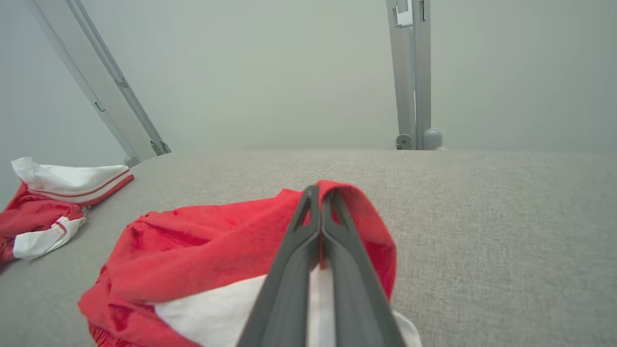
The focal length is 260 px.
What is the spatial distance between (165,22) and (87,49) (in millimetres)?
397

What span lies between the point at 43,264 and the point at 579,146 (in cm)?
84.8

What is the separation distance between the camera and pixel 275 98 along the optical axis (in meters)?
0.682

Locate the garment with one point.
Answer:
(211,246)

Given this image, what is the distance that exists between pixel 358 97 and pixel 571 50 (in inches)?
14.07

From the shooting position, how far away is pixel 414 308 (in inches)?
6.17

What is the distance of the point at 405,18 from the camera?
0.459m

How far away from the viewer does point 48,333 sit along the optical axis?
0.219 meters

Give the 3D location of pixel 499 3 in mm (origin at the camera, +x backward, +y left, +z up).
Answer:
(-383, -294, 262)

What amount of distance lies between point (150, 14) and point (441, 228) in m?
0.848

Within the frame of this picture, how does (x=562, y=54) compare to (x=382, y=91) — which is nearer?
(x=562, y=54)

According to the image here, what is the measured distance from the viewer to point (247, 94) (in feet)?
2.342

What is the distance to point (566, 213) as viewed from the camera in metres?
0.181

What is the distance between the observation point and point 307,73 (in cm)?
59.7

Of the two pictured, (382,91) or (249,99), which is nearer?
(382,91)

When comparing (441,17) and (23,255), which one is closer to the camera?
(23,255)

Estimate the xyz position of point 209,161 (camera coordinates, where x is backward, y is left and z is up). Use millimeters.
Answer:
(-435, 164, 19)

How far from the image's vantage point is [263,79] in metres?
0.661
